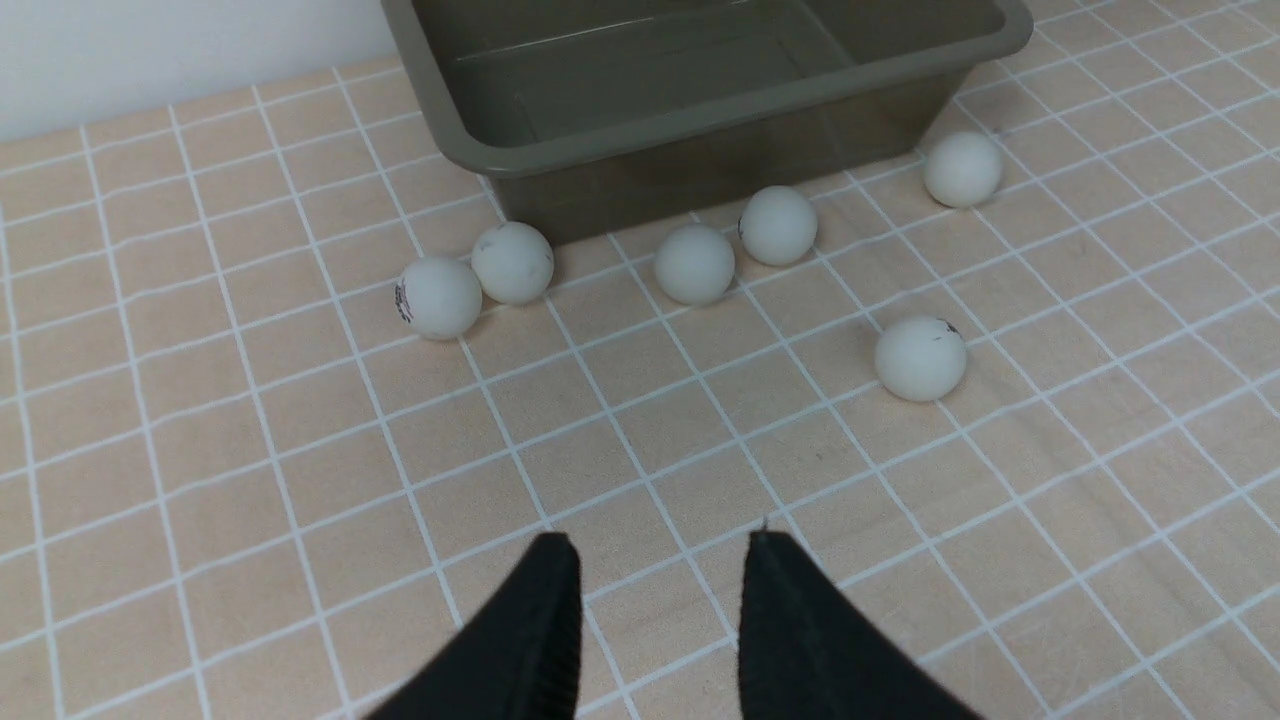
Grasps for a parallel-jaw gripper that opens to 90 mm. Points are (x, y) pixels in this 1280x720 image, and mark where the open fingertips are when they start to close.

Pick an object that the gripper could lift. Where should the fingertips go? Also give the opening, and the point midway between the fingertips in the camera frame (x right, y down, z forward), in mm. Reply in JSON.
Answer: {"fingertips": [[849, 349], [973, 405]], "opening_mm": 61, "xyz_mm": [125, 2, 424]}

